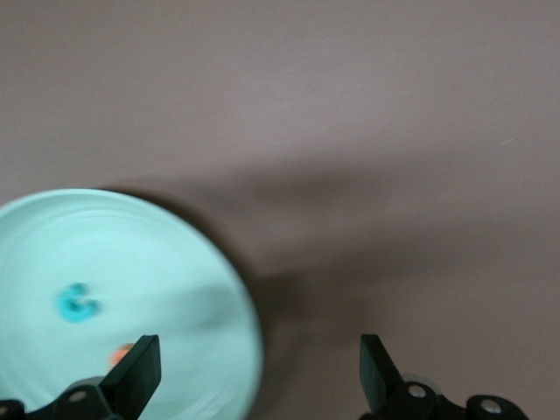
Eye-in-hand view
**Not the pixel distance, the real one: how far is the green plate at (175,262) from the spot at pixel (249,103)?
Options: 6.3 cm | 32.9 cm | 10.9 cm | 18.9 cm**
10.9 cm

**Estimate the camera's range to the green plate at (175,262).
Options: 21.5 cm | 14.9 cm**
21.5 cm

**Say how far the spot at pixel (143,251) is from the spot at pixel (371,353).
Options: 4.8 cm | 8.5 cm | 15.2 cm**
15.2 cm

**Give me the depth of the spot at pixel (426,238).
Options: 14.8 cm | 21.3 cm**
21.3 cm

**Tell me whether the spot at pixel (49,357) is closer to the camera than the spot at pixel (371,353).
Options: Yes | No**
No

